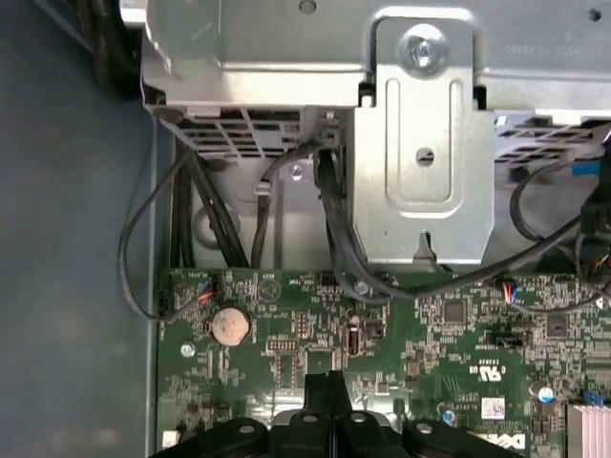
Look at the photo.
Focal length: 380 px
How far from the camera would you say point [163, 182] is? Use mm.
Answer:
186 mm
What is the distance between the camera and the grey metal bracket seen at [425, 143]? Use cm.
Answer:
12.8 cm
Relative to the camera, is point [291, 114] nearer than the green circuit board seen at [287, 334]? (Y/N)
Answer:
Y
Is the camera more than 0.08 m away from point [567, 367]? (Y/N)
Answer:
Y
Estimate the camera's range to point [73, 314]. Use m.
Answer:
0.131 m
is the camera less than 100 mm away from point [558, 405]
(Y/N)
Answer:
N
